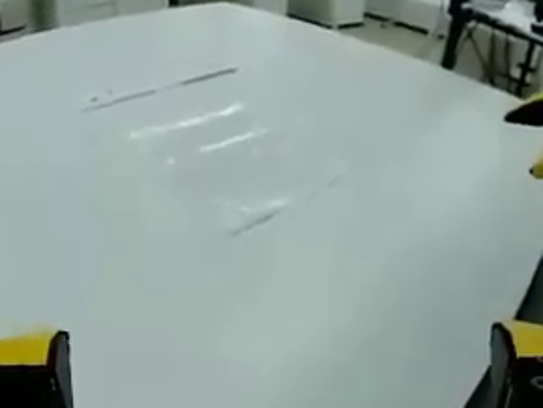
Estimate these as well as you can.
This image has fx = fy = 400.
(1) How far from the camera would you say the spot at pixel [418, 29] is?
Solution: Close to 182.1 inches.
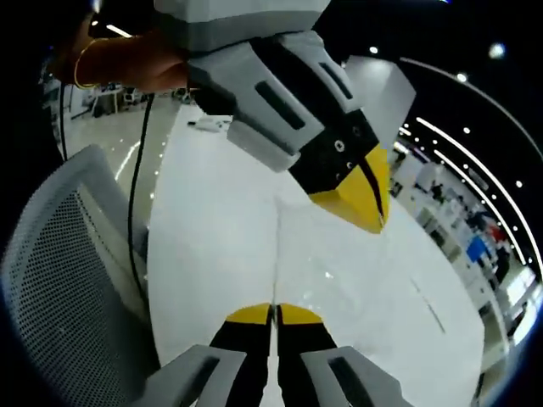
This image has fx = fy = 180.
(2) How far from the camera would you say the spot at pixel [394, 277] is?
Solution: Close to 14.2 inches.
